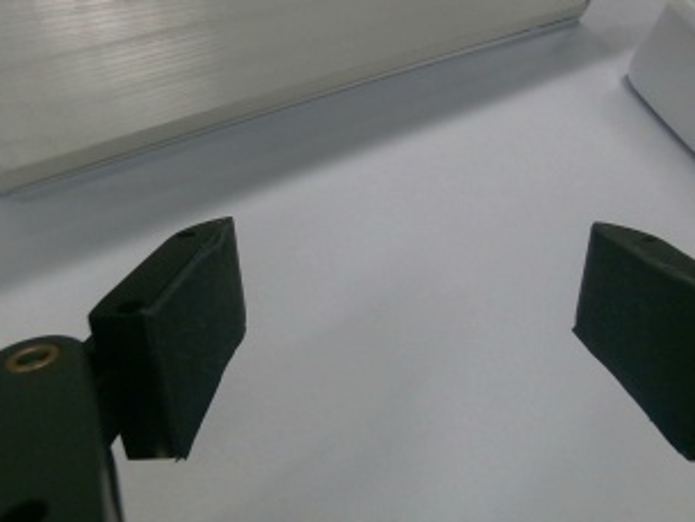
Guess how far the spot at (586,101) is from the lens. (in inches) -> Estimated at 12.3 inches.
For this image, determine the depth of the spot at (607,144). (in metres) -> I'd estimate 0.291 metres.
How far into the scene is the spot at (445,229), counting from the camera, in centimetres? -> Approximately 23.5 centimetres.
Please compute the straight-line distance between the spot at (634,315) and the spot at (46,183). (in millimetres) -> The distance is about 226 millimetres.
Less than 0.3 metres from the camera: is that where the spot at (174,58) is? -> yes
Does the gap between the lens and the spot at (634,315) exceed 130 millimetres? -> no
